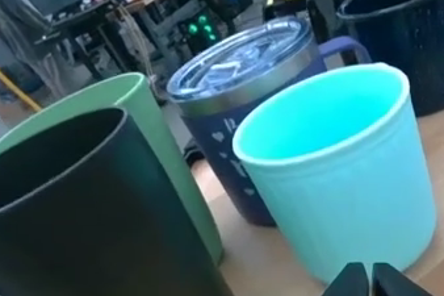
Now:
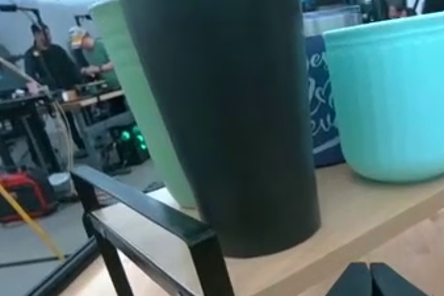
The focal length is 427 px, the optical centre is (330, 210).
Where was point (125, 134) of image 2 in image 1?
[192, 28]
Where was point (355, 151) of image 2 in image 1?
[298, 252]
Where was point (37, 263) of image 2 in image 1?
hidden
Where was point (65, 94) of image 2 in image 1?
out of view
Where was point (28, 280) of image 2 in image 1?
hidden
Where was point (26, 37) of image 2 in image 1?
out of view
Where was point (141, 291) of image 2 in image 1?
hidden
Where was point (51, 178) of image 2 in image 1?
hidden
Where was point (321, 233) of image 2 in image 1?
out of view
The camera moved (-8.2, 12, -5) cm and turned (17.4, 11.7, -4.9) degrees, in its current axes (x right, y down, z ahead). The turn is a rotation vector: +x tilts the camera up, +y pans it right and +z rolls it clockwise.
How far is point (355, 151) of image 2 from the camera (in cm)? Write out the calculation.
Match in image 1: (298, 252)
Lens distortion: small
With the camera's turn undone = (298, 252) rotated by (-17.4, -11.7, 4.9) degrees = (191, 389)
Shift in y = 389 − 151 = 238 px
Pixels from centre = 389 − 210 = 179 px
Depth = (focal length × move down − pixels from centre × move ahead) ÷ shift = (427 × 12 − 179 × (-5)) ÷ 238 = (5124 − (-895)) ÷ 238 = 6019 ÷ 238 = 25.3 cm
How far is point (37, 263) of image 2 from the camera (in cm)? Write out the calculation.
Match in image 1: hidden, so can't triangulate
Depth ≈ 295.2 cm
